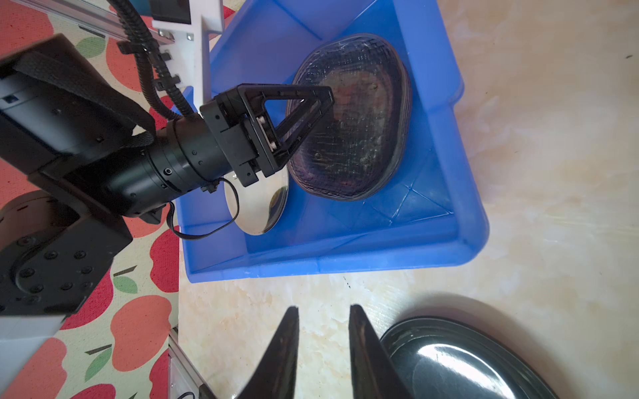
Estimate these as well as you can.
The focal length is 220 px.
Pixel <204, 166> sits 18.8 centimetres from the camera.
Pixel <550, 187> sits 16.0 centimetres from the camera.
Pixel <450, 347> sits 18.9 centimetres from the camera.
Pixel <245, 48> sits 24.9 centimetres from the camera.
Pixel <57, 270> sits 14.9 centimetres from the camera.
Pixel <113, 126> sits 15.6 centimetres from the camera.
